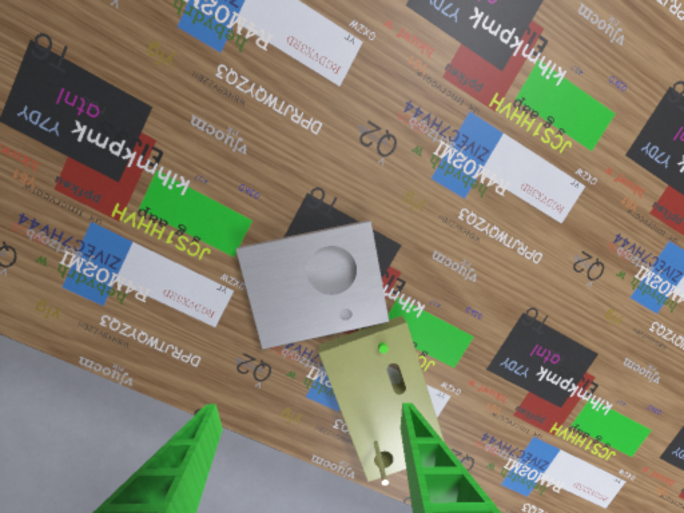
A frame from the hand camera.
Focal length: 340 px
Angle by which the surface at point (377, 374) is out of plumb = 90°
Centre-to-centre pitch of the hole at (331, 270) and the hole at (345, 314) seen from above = 0.047 meters
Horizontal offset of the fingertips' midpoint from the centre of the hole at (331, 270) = 0.024 meters
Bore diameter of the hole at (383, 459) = 0.021 meters
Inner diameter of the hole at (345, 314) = 0.012 meters
